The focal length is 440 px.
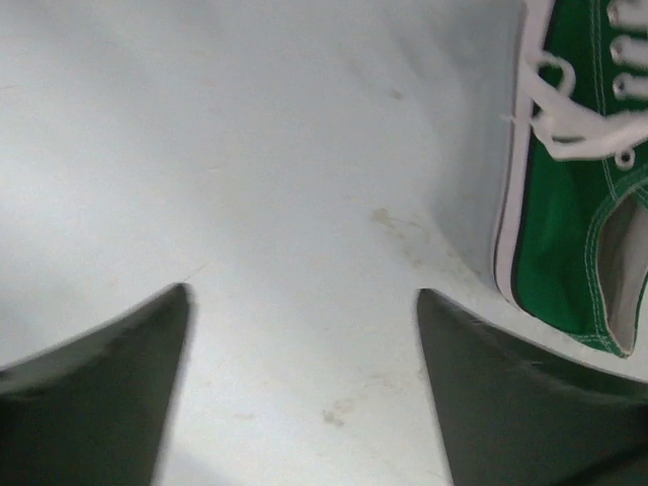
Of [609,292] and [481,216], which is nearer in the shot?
[609,292]

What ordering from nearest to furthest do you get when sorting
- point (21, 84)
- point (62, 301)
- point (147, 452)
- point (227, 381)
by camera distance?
point (147, 452)
point (21, 84)
point (62, 301)
point (227, 381)

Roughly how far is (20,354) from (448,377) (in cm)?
28.0

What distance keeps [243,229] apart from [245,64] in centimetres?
9.4

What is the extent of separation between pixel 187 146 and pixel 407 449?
27.2cm

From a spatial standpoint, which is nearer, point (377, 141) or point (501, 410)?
point (501, 410)

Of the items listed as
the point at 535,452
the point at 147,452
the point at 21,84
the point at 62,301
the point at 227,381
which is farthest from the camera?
the point at 227,381

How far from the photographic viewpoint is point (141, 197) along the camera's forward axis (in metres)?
0.251

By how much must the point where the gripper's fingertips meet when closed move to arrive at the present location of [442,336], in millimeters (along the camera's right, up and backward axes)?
(42, -8, 25)

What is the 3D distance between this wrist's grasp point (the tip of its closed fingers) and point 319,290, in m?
0.136

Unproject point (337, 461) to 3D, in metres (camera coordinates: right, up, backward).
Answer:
(0.010, -0.167, -0.332)

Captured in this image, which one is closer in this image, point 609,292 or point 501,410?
point 501,410

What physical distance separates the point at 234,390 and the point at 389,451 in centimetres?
13.0

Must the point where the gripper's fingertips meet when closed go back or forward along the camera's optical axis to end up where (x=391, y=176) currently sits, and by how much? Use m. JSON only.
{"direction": "forward", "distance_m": 0.116}

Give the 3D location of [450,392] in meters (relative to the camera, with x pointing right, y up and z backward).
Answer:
(0.034, -0.040, -0.118)

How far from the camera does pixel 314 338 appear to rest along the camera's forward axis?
0.295m

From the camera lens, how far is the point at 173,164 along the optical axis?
0.812 feet

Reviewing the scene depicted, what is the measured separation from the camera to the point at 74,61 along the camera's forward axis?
0.738 feet

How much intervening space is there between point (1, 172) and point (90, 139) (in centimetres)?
5.5

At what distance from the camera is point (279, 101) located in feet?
0.801

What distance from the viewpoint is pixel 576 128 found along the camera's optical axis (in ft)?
0.710

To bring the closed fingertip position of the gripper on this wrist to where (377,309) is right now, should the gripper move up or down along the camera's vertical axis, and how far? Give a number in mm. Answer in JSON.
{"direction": "down", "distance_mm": 26}

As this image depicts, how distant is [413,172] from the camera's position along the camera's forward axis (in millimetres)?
266

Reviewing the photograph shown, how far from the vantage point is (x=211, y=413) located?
0.304 metres

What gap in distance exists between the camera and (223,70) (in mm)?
235

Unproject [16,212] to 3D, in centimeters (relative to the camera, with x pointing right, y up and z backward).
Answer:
(-17.9, 1.8, -24.5)

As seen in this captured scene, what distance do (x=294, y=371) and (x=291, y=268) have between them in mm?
77
